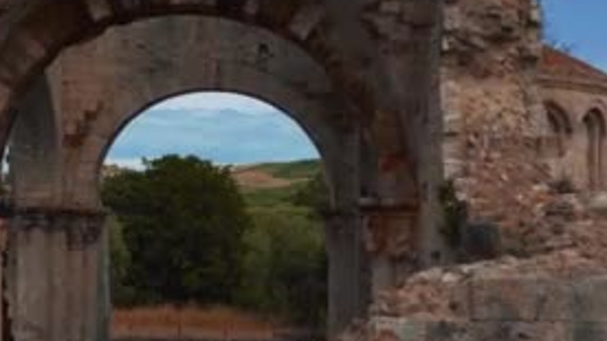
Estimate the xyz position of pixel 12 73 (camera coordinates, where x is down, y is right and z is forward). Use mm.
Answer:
(-709, -2129, 9396)

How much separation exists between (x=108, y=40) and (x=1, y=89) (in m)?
5.79

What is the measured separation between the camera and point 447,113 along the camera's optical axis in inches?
314

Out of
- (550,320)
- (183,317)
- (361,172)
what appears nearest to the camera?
(550,320)

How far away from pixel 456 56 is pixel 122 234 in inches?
921

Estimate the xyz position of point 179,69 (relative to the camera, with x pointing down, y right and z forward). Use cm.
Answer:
(-119, -146, 1522)

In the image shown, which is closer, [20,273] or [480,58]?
[480,58]

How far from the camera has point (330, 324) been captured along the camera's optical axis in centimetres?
1557

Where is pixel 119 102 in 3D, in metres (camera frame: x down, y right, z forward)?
(-0.80, -2.16, 15.20)

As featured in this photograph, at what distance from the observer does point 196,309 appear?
98.9 feet

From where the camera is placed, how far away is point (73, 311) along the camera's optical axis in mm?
15309

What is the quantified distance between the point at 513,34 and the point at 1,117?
12.3 ft

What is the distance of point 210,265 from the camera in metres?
30.9

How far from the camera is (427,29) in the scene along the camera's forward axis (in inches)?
349

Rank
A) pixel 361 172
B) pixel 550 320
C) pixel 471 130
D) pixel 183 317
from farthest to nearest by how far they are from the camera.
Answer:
pixel 183 317
pixel 361 172
pixel 471 130
pixel 550 320

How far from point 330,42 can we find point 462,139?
2.07 m

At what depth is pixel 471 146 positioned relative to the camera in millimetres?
7908

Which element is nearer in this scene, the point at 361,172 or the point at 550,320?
the point at 550,320

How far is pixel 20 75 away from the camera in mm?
9431

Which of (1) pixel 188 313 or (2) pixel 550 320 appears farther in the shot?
(1) pixel 188 313

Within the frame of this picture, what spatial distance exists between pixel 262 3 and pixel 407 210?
1.87 meters

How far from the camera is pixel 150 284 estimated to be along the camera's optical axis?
31.2 metres

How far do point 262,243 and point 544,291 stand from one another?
1024 inches
